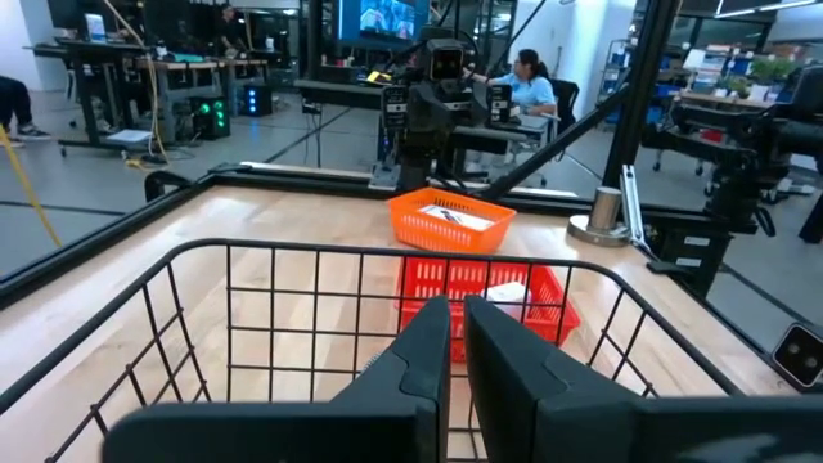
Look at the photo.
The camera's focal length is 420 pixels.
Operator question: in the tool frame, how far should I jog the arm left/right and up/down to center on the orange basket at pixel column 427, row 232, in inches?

0.2 to the right and 5.0 down

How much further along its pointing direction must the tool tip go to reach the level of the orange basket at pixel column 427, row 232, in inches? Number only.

16.6

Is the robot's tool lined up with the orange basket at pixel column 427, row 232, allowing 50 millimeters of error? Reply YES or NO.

NO.

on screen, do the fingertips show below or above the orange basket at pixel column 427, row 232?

Below.

